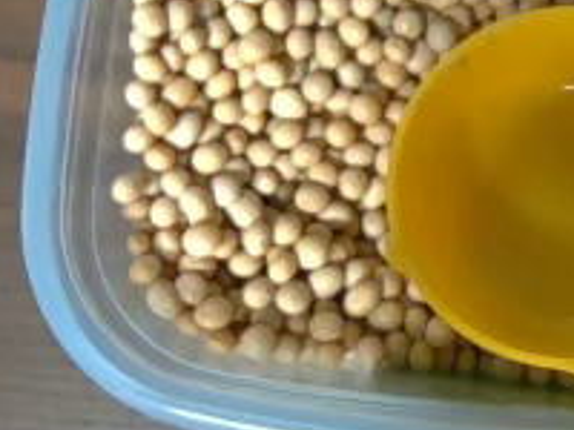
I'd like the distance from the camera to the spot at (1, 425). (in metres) The camera is 0.257 metres from the spot at (1, 425).
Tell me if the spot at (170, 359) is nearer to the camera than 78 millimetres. No.
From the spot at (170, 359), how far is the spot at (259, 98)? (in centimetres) It comes to 5.4 centimetres.
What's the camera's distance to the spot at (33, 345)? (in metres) Somewhere near 0.256 metres.
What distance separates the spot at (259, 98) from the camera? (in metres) Approximately 0.192 metres.
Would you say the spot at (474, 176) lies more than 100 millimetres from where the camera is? Yes.
